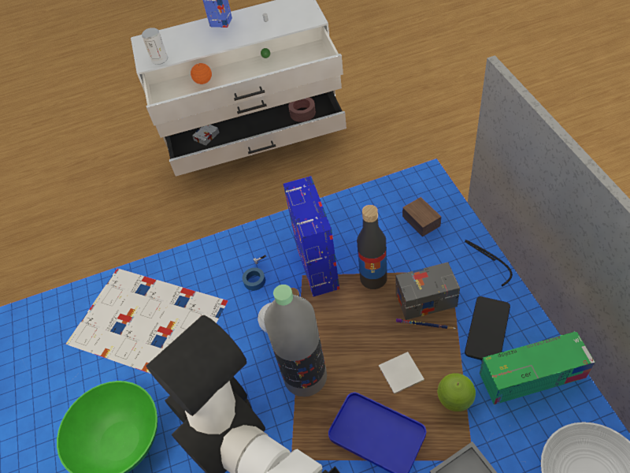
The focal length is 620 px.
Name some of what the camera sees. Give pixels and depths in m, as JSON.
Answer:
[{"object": "box", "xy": [535, 367], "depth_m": 1.127}, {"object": "tile", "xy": [401, 373], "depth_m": 1.214}, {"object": "tray", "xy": [377, 433], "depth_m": 1.149}]

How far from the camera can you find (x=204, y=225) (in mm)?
2510

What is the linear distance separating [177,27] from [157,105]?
468mm

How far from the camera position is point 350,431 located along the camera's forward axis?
1.157 m

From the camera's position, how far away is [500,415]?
3.771 ft

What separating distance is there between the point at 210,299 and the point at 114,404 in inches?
11.61

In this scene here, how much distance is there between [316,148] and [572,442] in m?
1.845

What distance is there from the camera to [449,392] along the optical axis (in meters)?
1.125

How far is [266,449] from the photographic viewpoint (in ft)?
2.976

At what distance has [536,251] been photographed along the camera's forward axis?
1468 mm

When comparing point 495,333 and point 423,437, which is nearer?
point 423,437

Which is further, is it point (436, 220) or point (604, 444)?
point (436, 220)

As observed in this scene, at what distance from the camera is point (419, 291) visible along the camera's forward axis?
1.246 metres

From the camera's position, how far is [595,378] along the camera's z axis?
139.9 cm

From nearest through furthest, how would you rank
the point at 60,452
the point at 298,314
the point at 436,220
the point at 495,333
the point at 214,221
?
the point at 298,314, the point at 60,452, the point at 495,333, the point at 436,220, the point at 214,221

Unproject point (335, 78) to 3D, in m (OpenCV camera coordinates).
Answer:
(0.079, -0.622, 2.428)

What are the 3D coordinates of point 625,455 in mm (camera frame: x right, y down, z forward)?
(535, 376, 1062)

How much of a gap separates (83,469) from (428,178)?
991 mm
